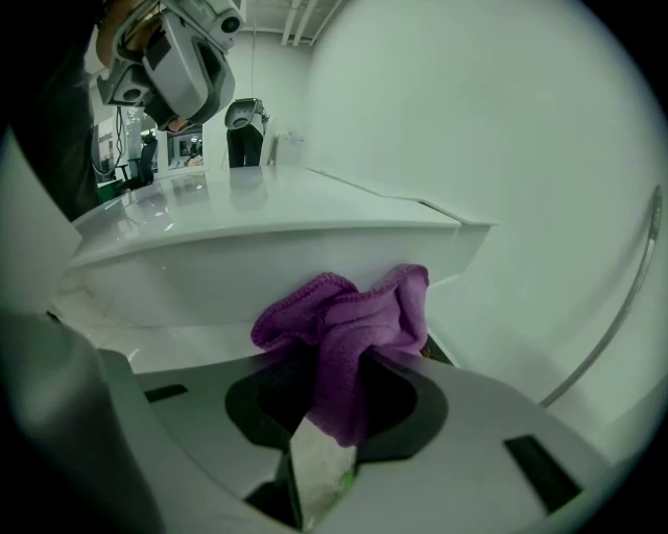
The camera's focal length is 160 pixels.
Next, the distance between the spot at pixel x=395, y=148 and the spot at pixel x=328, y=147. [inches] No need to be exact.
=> About 34 inches.
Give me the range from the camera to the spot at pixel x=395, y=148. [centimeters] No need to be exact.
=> About 58 centimeters.
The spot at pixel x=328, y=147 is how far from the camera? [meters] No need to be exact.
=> About 1.19 meters.
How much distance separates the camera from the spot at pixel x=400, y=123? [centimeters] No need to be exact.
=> About 51 centimeters.
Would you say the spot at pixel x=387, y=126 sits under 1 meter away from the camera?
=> Yes.
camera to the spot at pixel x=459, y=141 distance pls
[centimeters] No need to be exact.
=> About 33 centimeters.
